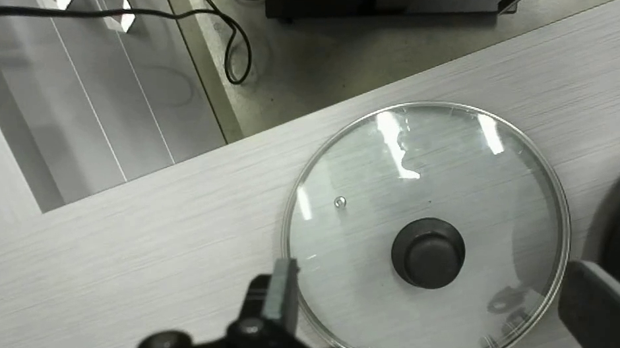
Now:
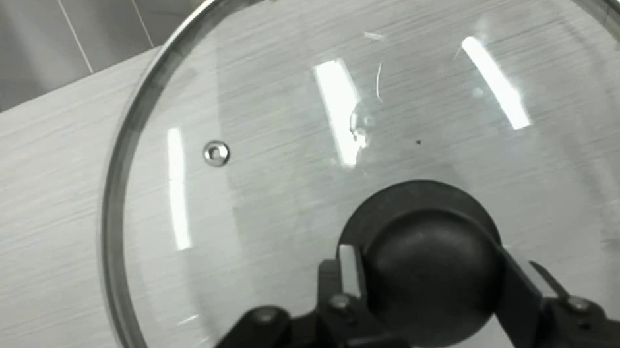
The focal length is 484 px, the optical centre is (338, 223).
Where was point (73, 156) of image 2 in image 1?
[122, 234]
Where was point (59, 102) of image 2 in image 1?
[113, 197]
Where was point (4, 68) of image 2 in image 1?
[58, 161]
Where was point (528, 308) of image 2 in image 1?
on the gripper
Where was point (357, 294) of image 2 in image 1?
on the gripper
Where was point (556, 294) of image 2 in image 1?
on the gripper
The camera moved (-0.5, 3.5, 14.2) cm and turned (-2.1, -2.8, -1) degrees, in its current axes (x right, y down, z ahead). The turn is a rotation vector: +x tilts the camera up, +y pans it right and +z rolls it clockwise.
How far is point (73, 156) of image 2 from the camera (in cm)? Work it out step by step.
In image 1: (122, 234)
Lens distortion: small
With the camera's turn undone = (122, 234) rotated by (2.1, 2.8, 1) degrees = (150, 213)
Shift in x = 150 − 73 = 77 px
Pixels from centre = 150 − 338 = -188 px
Depth = (focal length × move right − pixels from centre × move ahead) / shift = (484 × (-0.5) − (-188) × 14.2) / 77 = (-242 − (-2669.6)) / 77 = 2427.6 / 77 = 31.5 cm
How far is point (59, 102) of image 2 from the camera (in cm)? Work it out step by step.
In image 1: (113, 197)
Lens distortion: small
With the camera's turn undone = (113, 197) rotated by (2.1, 2.8, 1) degrees = (141, 176)
Shift in x = 141 − 59 = 82 px
Pixels from centre = 141 − 338 = -197 px
Depth = (focal length × move right − pixels from centre × move ahead) / shift = (484 × (-0.5) − (-197) × 14.2) / 82 = (-242 − (-2797.4)) / 82 = 2555.4 / 82 = 31.2 cm
